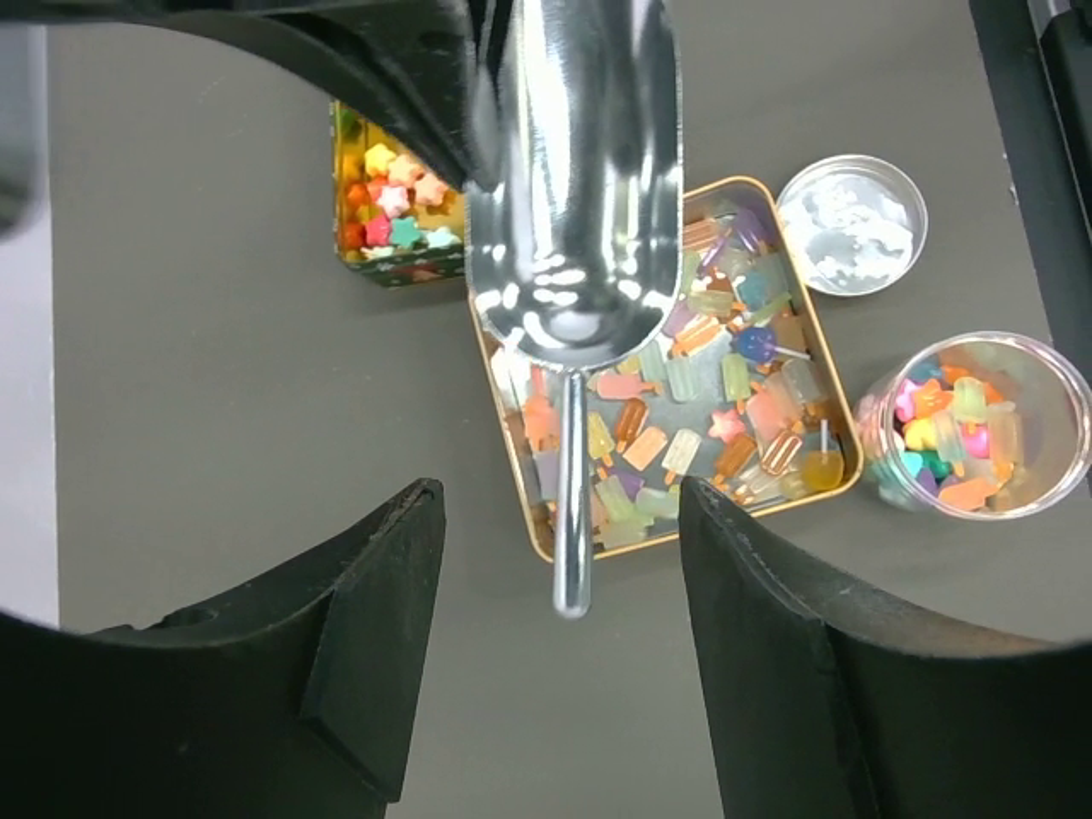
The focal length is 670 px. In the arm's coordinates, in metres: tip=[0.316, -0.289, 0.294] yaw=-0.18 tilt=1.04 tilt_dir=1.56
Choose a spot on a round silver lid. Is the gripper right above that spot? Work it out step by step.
Round silver lid: pixel (855, 217)
Going straight down, the gripper lands at: (584, 498)
Gap right in the picture ≈ 0.107 m
Gap up in the picture ≈ 0.172 m
Picture right, in the arm's axes = (cos(yaw), sin(yaw)) = (cos(-0.18), sin(-0.18)) = (0.984, -0.179)
Picture up, in the arm's axes = (-sin(yaw), cos(yaw)) = (0.179, 0.984)
Move = gap right · picture right + gap up · picture up = 0.107 · (0.984, -0.179) + 0.172 · (0.179, 0.984) = (0.136, 0.150) m
Target = tip + move = (0.316, -0.289) + (0.136, 0.150) = (0.452, -0.139) m
Distance to move = √(0.136² + 0.150²) = 0.202 m
Lined up (within 0.02 m)? 0.202 ≥ 0.02, so no
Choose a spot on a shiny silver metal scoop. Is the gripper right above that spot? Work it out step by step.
Shiny silver metal scoop: pixel (574, 234)
Going straight down, the gripper lands at: (584, 498)
Gap right in the picture ≈ -0.004 m
Gap up in the picture ≈ 0.073 m
Picture right, in the arm's axes = (cos(yaw), sin(yaw)) = (cos(-0.18), sin(-0.18)) = (0.984, -0.179)
Picture up, in the arm's axes = (-sin(yaw), cos(yaw)) = (0.179, 0.984)
Move = gap right · picture right + gap up · picture up = -0.004 · (0.984, -0.179) + 0.073 · (0.179, 0.984) = (0.009, 0.073) m
Target = tip + move = (0.316, -0.289) + (0.009, 0.073) = (0.325, -0.216) m
Distance to move = √(0.009² + 0.073²) = 0.074 m
Lined up (within 0.02 m)? 0.074 ≥ 0.02, so no
